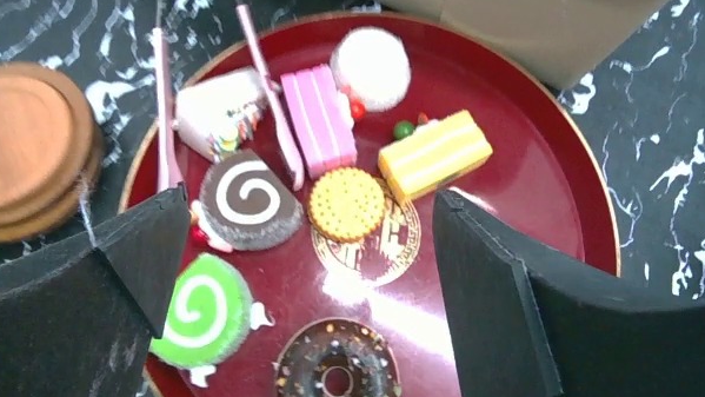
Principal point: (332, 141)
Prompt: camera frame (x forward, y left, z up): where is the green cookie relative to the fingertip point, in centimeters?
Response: (12.4, 6.1, -8.5)

